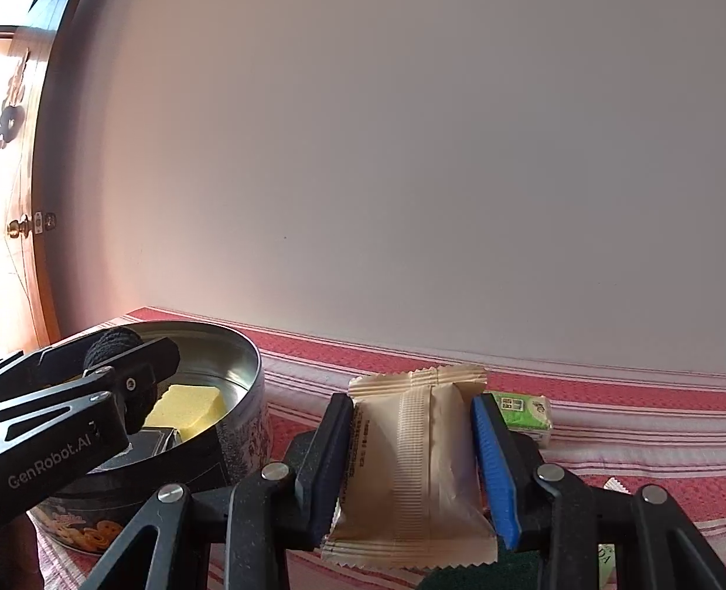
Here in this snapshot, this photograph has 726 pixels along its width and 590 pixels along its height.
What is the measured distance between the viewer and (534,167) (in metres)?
0.36

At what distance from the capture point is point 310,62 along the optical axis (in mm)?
423

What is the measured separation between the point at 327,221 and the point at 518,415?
33.7cm

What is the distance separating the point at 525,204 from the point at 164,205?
59.1cm

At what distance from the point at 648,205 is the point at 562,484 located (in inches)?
16.69

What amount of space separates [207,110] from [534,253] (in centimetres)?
53.9

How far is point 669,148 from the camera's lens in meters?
0.29

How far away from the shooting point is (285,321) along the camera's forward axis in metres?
0.54

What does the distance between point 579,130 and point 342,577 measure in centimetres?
46.8

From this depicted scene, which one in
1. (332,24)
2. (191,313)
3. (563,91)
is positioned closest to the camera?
(563,91)

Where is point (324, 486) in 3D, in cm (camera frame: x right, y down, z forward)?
(-0.9, 4.1, 7.1)

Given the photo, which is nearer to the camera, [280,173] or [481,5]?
[481,5]

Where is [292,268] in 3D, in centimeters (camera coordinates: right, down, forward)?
(-10.2, -3.9, 51.1)

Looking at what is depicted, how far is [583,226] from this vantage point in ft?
1.18

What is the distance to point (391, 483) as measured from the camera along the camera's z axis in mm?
84

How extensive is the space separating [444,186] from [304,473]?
392 millimetres

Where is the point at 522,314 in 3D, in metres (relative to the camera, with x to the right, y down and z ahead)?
(0.195, 0.023, 0.413)

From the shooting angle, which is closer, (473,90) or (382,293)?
(473,90)

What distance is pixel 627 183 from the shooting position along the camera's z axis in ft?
1.07

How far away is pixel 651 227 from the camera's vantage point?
326mm

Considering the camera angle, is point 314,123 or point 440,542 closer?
point 440,542

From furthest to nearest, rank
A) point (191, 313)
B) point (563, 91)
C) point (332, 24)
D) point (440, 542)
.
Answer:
1. point (191, 313)
2. point (332, 24)
3. point (563, 91)
4. point (440, 542)

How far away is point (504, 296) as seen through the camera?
0.42m
